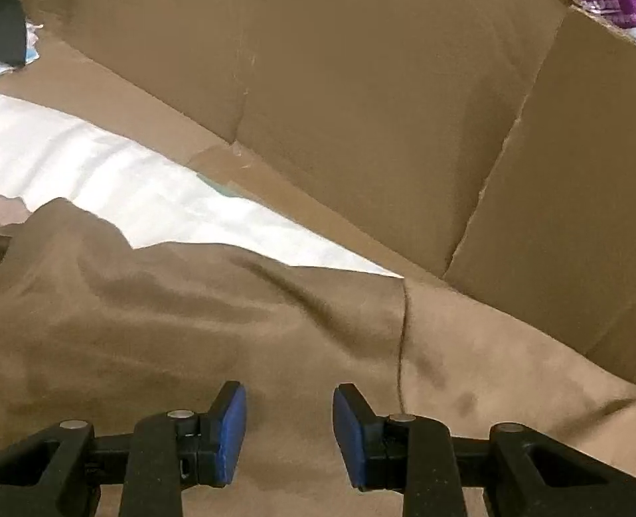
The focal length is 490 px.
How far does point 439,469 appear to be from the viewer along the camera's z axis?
7.3cm

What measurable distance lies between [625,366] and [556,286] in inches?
2.96

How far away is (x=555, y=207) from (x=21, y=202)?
12.72 inches

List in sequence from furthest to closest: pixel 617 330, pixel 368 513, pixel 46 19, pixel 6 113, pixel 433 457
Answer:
pixel 46 19 > pixel 6 113 > pixel 617 330 > pixel 368 513 > pixel 433 457

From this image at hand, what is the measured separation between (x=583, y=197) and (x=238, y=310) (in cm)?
19.4

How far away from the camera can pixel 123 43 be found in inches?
17.16

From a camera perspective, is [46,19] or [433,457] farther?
[46,19]

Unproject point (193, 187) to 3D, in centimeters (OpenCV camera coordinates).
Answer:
(-8.6, -5.0, 33.1)

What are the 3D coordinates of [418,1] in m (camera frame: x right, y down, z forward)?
(0.063, -0.156, 0.266)

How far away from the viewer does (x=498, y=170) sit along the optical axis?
0.266 m

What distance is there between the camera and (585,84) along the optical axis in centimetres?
20.4

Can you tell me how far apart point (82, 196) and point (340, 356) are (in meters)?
0.195

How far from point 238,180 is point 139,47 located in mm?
187

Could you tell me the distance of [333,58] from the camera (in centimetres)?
31.9

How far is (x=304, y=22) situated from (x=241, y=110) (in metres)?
0.102

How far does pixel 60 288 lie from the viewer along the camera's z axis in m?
0.219

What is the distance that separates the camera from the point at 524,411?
24.0 cm

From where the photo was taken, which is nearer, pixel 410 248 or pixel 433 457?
pixel 433 457

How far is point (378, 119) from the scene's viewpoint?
1.055 ft

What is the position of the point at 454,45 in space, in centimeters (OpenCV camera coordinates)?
(8.2, -12.7, 26.6)

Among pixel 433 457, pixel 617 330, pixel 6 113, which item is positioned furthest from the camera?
pixel 6 113

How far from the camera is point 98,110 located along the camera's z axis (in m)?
0.413
